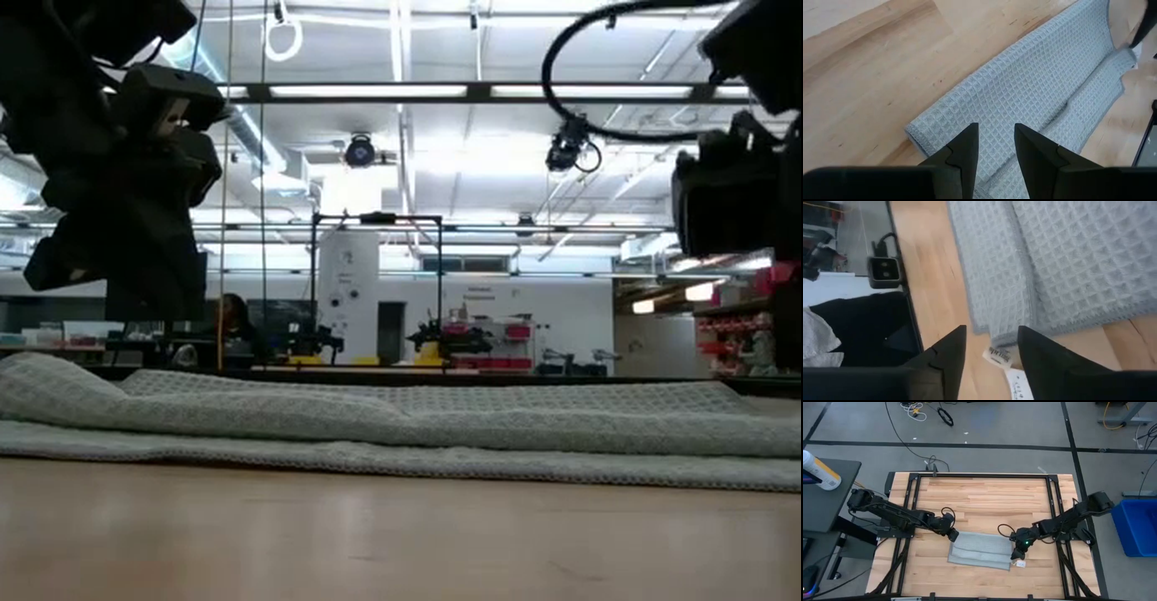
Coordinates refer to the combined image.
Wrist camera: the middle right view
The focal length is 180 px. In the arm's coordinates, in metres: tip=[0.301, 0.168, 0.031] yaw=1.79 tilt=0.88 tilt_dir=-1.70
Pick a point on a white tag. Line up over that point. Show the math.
White tag: at (997, 357)
Where the gripper would land: (1032, 322)
Gap right in the image: about -0.034 m
Gap up in the image: about -0.038 m
Image right, in the arm's axes = (cos(yaw), sin(yaw)) = (cos(1.79), sin(1.79)) = (-0.217, 0.976)
Image up, in the arm's axes = (-sin(yaw), cos(yaw)) = (-0.976, -0.217)
Move = gap right * image right + gap up * image up = -0.034 * (-0.217, 0.976) + (-0.038) * (-0.976, -0.217) = (0.044, -0.025) m
New position = tip + move = (0.301, 0.168) + (0.044, -0.025) = (0.345, 0.143) m
Distance to move = sqrt(0.044^2 + (-0.025)^2) = 0.051 m
Lined up to begin with (within 0.02 m)? 0.051 >= 0.02, so no
